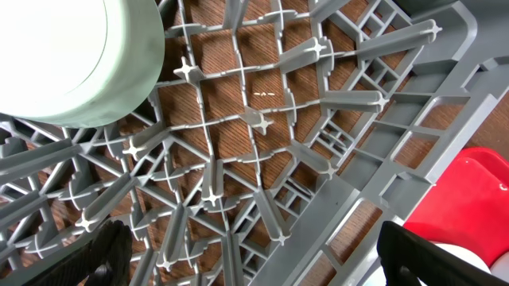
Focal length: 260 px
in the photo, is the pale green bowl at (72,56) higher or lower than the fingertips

higher

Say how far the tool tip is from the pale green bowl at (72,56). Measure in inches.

4.8

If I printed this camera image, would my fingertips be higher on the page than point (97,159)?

no

